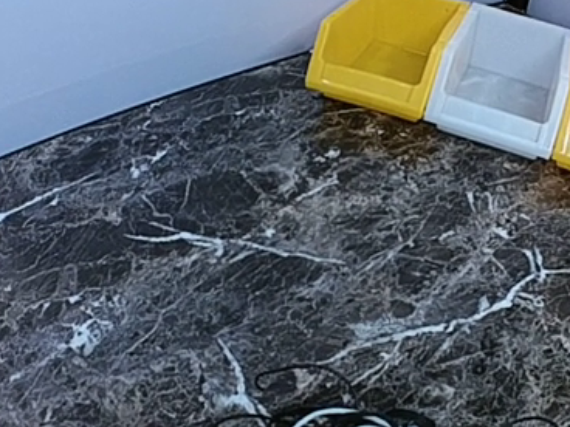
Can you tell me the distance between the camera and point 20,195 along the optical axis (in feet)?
1.45

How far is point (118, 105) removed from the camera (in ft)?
1.81

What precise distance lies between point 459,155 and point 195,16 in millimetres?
309

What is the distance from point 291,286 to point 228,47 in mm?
328

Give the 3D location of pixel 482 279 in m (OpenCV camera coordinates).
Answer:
(0.143, 0.049, 0.368)

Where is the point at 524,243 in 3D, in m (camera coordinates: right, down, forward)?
(0.188, 0.025, 0.389)

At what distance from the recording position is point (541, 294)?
354 mm

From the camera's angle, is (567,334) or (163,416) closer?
(163,416)

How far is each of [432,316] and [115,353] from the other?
21.4 cm

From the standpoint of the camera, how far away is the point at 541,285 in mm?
360

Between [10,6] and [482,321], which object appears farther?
[10,6]

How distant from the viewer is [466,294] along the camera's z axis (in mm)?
359

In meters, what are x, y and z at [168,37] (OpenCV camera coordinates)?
(-0.126, -0.185, 0.536)

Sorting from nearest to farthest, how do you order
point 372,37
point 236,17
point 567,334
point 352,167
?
point 567,334, point 352,167, point 236,17, point 372,37

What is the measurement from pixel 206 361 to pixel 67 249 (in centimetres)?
15.4

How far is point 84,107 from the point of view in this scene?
53.3 cm

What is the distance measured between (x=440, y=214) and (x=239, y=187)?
0.17 m

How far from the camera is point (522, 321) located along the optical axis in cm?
34.0

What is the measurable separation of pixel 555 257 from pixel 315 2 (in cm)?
40.7

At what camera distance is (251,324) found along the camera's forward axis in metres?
0.35

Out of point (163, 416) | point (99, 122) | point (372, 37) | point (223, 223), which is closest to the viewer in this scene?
point (163, 416)

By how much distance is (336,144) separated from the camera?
0.48 m
